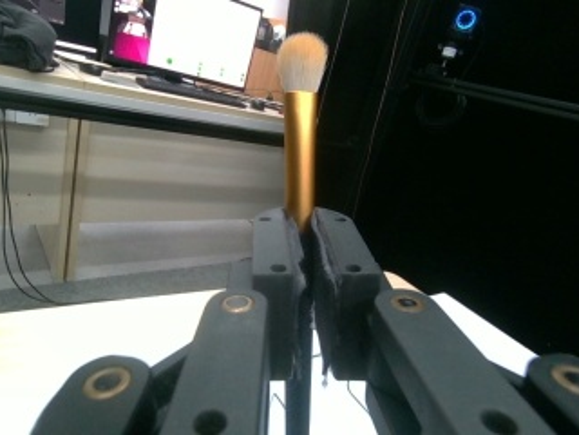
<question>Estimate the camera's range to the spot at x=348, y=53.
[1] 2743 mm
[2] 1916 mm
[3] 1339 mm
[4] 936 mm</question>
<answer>3</answer>
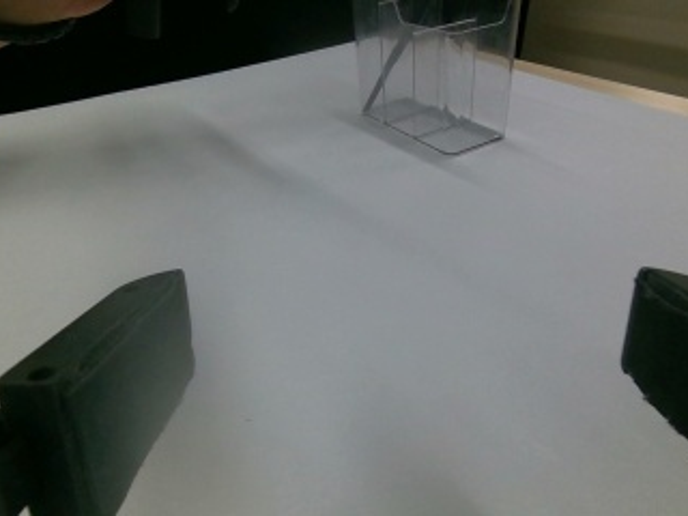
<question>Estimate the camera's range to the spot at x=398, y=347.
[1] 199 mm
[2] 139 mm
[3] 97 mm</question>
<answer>1</answer>
